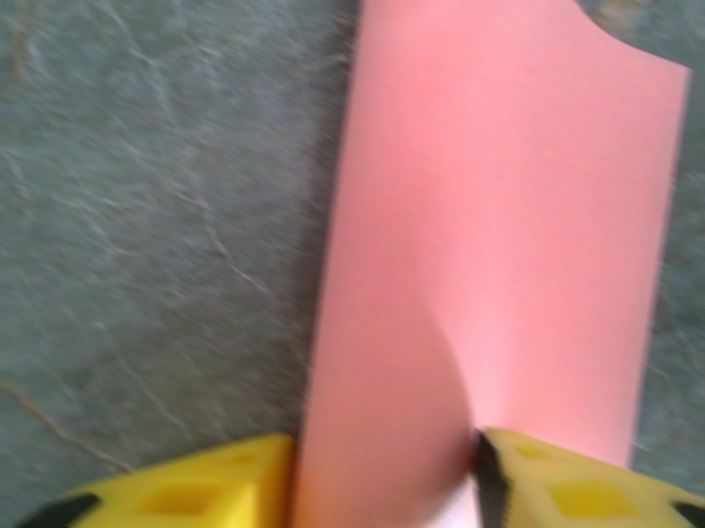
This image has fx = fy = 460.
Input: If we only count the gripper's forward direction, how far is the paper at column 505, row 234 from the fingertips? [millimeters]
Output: 24 mm.
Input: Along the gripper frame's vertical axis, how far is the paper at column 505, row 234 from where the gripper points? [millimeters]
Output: 39 mm up.
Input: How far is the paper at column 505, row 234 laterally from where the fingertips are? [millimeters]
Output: 27 mm to the right.
